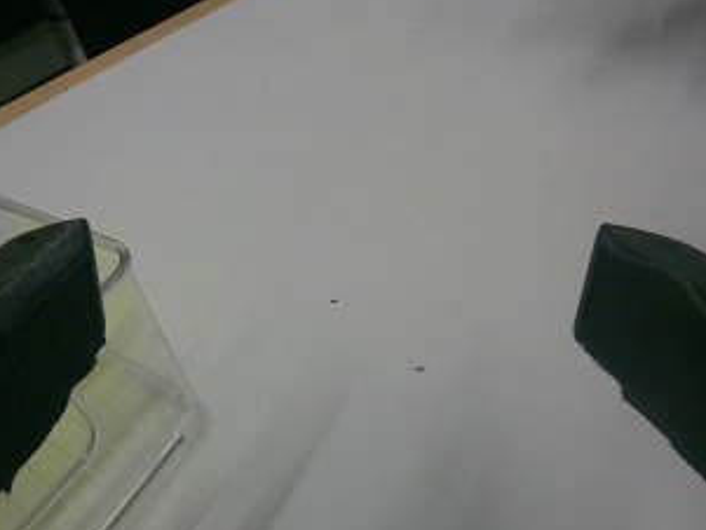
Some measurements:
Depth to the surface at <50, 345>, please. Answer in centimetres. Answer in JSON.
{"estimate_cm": 7.0}
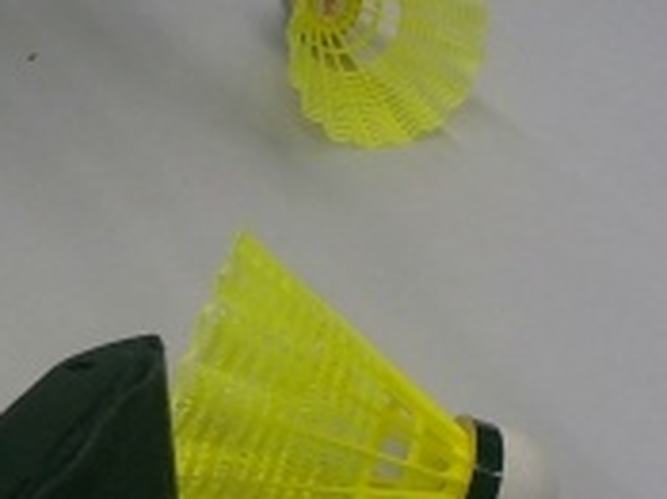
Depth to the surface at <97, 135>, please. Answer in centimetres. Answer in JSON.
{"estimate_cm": 25.5}
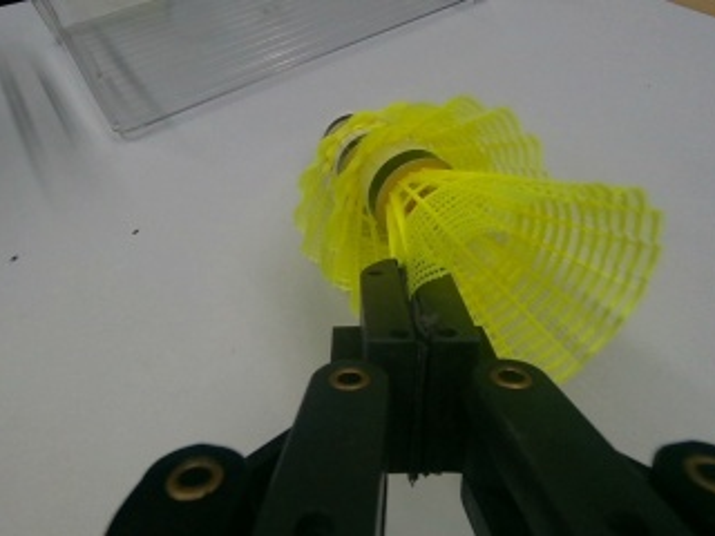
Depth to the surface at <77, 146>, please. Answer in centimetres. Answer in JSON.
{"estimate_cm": 24.4}
